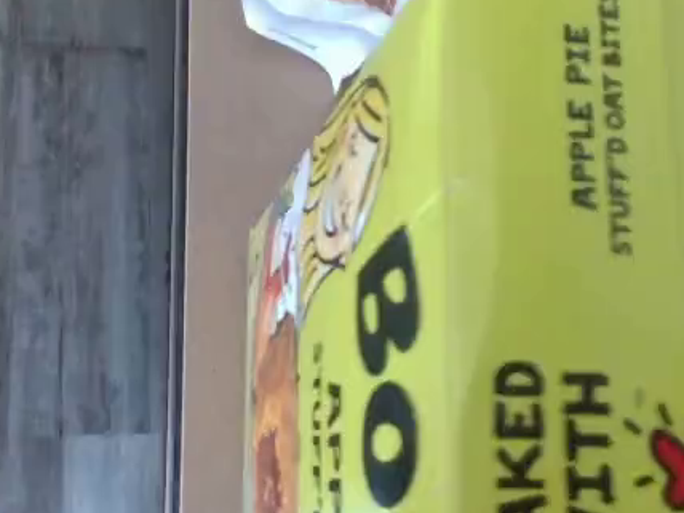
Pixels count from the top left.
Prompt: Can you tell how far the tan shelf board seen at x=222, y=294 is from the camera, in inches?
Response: Relative to the camera, the tan shelf board seen at x=222, y=294 sits at a depth of 11.0 in.

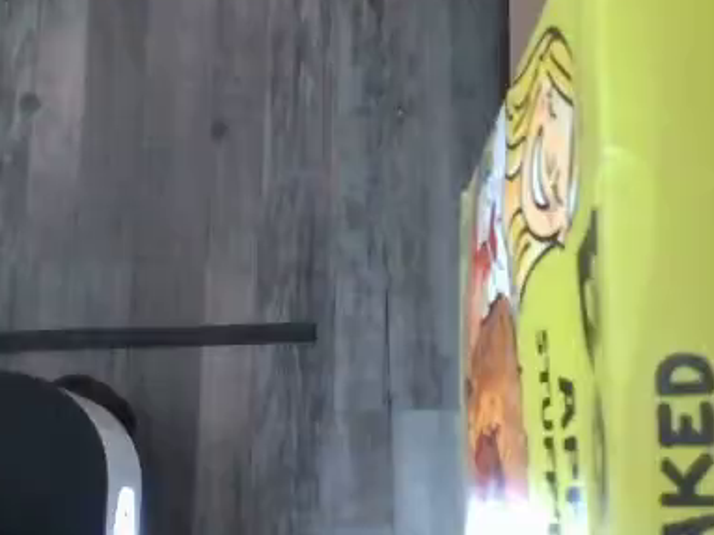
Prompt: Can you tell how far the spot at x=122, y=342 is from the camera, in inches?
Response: Relative to the camera, the spot at x=122, y=342 sits at a depth of 40.8 in.

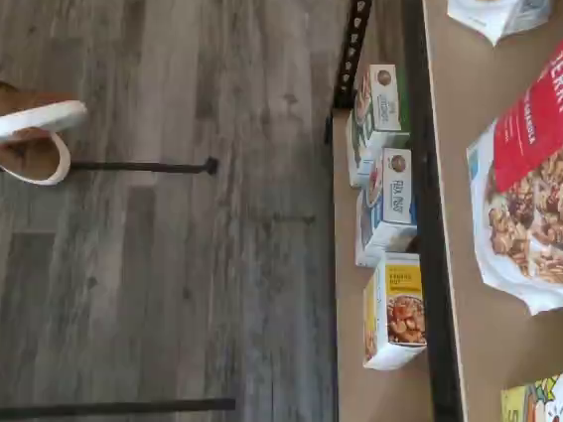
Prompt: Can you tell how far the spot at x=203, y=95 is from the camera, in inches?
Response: Relative to the camera, the spot at x=203, y=95 sits at a depth of 49.3 in.

